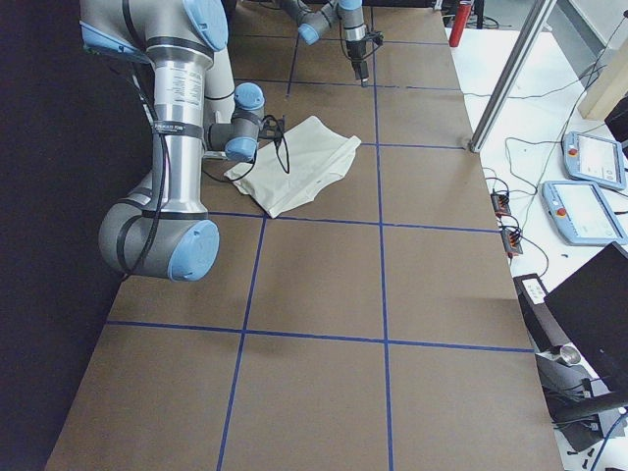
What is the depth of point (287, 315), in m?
1.051
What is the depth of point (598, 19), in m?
3.410
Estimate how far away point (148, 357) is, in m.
0.976
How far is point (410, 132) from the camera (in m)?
1.504
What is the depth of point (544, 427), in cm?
88.3
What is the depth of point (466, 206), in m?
1.276
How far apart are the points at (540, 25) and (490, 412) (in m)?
1.060
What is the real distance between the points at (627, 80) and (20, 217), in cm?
220.5
